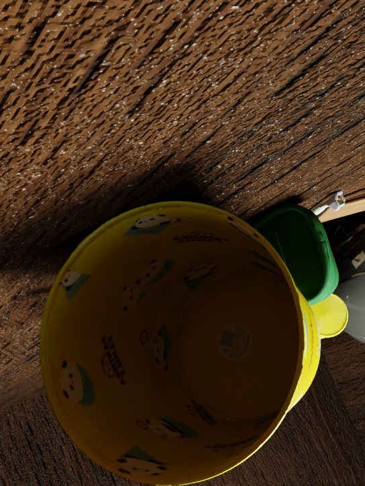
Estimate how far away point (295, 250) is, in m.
0.746
